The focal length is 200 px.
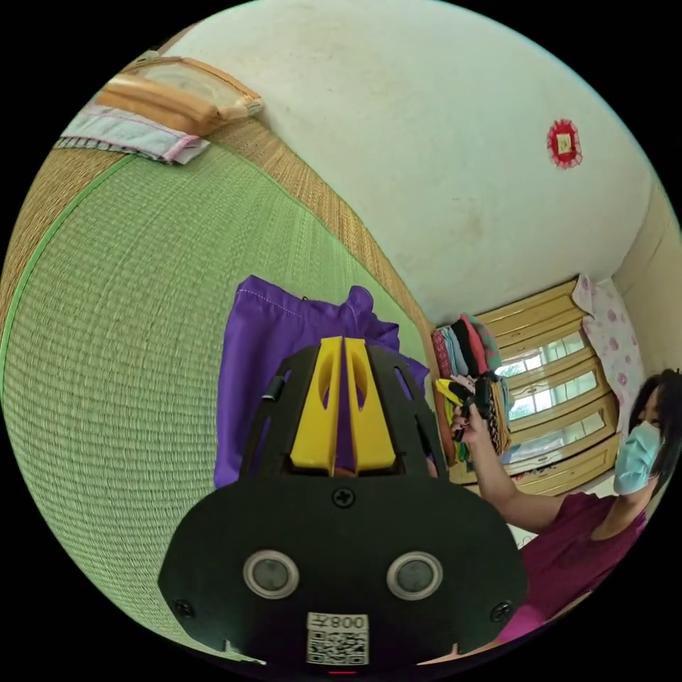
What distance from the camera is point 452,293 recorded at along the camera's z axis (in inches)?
65.97

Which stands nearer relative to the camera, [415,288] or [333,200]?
[333,200]

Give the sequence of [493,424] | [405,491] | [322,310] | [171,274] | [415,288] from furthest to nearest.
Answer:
[415,288] > [493,424] > [322,310] > [171,274] > [405,491]

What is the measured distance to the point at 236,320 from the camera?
0.23 m

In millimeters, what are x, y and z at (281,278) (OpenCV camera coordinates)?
(-118, -131, 356)

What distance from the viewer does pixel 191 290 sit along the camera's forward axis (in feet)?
0.68

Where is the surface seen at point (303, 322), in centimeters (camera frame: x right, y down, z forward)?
(-6.9, -4.2, 33.7)

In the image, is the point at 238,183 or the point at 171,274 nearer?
the point at 171,274

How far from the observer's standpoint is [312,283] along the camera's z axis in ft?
1.43

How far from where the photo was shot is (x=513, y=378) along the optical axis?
1799 millimetres

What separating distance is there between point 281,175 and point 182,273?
18.90 inches

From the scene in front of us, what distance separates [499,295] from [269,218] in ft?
7.84

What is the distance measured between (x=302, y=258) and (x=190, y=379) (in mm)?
346

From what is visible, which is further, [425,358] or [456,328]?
[456,328]

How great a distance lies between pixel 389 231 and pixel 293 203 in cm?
71.9

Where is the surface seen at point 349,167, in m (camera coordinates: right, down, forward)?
(0.023, -0.757, 0.638)

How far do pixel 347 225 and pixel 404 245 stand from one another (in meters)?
0.52

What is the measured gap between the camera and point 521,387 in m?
1.72

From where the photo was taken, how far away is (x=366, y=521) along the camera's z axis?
4.1 centimetres

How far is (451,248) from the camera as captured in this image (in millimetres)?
1144

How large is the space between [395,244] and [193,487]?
1.31m

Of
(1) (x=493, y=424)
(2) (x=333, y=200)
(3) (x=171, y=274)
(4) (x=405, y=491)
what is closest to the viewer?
(4) (x=405, y=491)

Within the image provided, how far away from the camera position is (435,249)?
1155 mm
